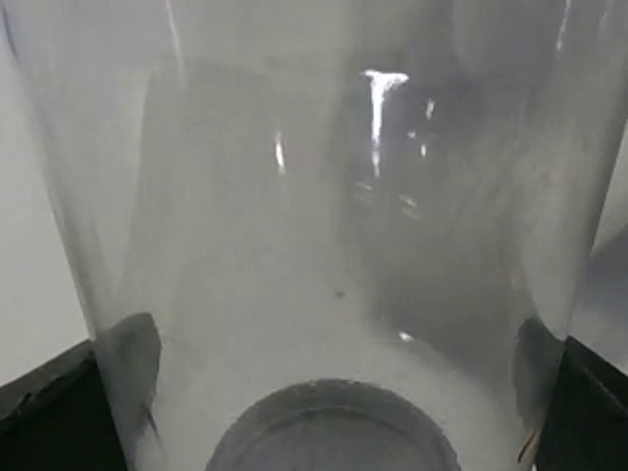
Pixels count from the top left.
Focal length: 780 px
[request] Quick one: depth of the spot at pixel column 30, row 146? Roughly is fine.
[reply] 24 centimeters
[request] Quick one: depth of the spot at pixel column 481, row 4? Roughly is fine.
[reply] 14 centimeters
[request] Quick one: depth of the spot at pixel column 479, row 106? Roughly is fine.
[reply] 15 centimeters
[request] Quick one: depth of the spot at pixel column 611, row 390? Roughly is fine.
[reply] 10 centimeters
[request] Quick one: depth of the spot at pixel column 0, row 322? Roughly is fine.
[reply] 31 centimeters
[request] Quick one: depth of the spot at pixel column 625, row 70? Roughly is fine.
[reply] 13 centimeters
